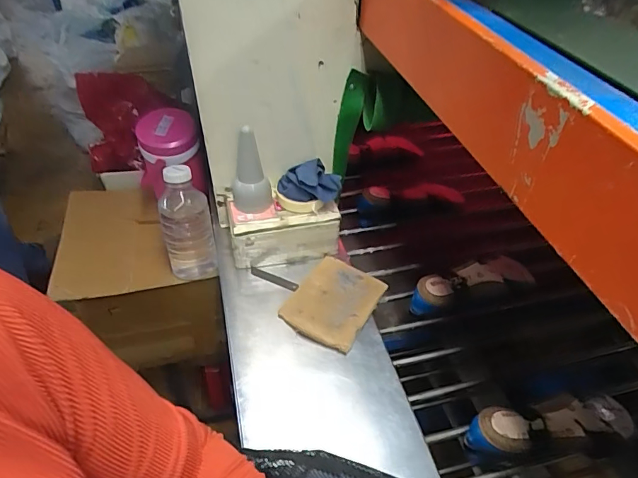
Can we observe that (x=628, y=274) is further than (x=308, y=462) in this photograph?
No

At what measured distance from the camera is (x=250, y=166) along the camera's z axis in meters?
0.768

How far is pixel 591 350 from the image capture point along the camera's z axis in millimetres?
749

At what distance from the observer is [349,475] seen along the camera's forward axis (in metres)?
0.507

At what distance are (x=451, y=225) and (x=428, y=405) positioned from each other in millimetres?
396

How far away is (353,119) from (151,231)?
53.5cm

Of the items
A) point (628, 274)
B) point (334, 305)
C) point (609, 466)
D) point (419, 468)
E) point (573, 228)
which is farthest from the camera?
point (609, 466)

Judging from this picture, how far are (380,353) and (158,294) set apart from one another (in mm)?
488

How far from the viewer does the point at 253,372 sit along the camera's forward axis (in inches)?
25.88

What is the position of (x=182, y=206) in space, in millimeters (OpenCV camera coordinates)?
(-256, -61, 834)

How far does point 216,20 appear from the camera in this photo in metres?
0.613

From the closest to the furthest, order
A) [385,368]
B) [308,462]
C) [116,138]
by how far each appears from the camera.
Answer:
[308,462] < [385,368] < [116,138]

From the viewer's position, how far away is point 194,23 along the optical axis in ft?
2.130

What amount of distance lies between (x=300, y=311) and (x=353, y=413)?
0.613 ft

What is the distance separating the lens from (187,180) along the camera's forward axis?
80.7 centimetres

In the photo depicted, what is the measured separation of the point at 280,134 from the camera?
0.824 m

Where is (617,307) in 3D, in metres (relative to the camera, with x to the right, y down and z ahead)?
(0.194, 0.044, 0.288)

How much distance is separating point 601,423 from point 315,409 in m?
0.392

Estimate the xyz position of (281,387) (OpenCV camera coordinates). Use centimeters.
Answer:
(-5.4, 21.6, 64.4)

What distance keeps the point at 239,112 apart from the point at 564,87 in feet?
1.932

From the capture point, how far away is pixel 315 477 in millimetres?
487

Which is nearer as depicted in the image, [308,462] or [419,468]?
[308,462]

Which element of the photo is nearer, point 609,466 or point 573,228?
point 573,228
